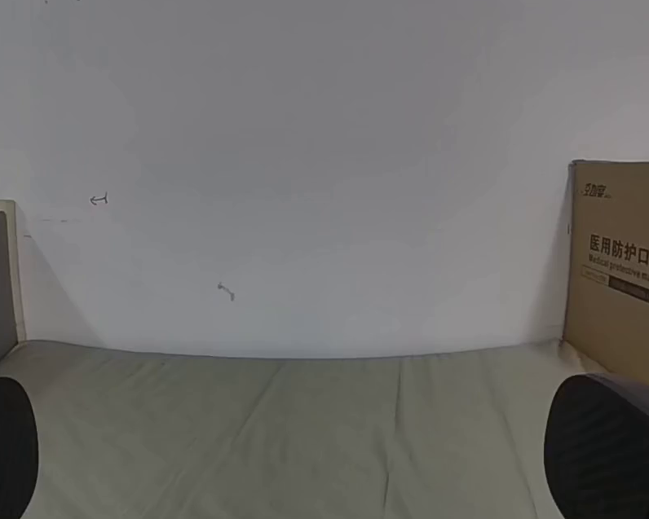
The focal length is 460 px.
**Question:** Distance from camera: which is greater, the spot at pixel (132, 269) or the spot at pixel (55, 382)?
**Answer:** spot at pixel (132, 269)

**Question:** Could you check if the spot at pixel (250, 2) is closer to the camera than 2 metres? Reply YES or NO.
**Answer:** YES.

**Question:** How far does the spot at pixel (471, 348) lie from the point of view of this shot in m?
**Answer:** 1.222

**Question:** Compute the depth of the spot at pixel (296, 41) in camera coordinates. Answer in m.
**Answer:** 1.031

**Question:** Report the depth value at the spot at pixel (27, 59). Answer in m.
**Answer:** 0.986

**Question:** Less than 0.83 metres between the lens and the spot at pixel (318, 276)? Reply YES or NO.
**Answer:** NO.

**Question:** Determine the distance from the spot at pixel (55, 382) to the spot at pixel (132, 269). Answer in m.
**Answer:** 0.352

